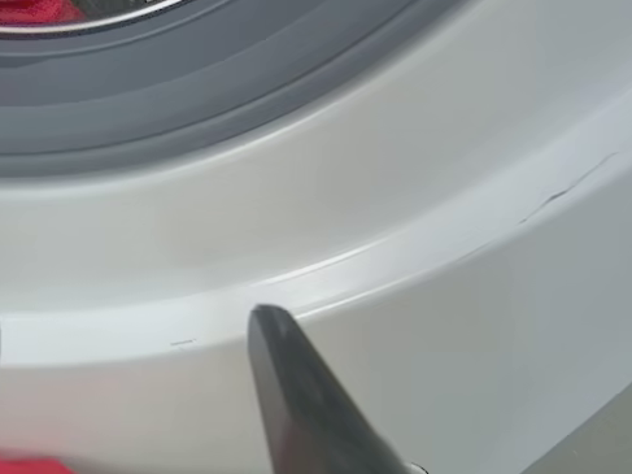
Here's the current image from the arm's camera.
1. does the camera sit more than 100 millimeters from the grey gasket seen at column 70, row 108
Yes.
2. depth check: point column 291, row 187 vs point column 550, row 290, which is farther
Point column 550, row 290.
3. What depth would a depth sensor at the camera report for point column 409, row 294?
249 millimeters.
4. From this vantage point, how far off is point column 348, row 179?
218 millimeters.
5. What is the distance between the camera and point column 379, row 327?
262 millimeters.
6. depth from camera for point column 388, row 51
191 millimeters.
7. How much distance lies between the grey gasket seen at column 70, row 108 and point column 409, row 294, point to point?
138 millimeters.
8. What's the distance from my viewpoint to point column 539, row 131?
210 millimeters.
